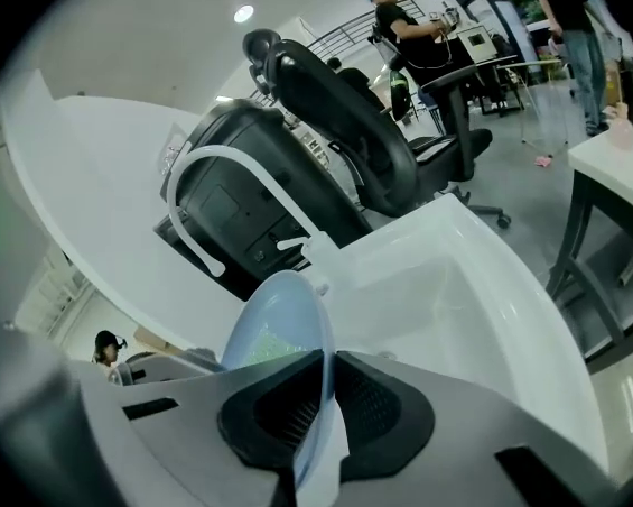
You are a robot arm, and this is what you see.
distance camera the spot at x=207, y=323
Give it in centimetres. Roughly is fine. 48 cm.
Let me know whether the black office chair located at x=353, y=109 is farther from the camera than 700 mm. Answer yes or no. No.
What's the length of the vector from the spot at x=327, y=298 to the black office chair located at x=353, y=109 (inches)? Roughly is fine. 20 in.
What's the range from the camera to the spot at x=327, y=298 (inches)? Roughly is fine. 14 in.
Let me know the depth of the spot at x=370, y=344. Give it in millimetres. 336 mm.
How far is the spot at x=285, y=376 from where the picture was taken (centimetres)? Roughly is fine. 7 cm.
